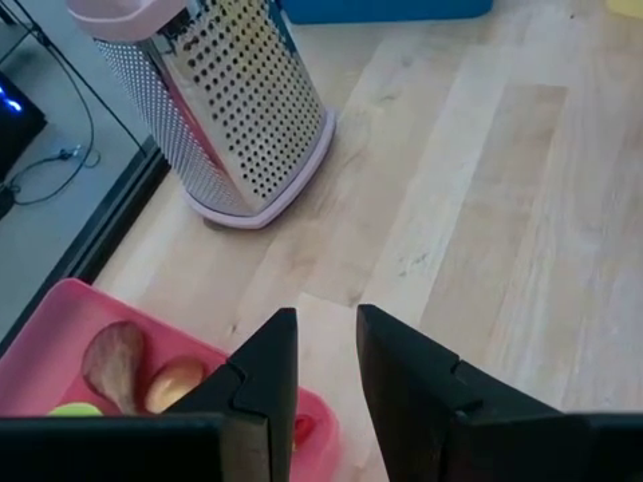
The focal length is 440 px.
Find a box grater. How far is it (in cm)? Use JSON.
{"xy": [202, 55], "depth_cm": 27.6}
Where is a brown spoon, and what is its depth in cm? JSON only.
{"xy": [115, 347], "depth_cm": 36.3}
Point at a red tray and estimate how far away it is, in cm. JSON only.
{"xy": [32, 383], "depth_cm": 37.7}
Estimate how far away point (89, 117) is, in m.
2.316
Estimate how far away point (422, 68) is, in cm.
44.2
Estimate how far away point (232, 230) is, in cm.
41.3
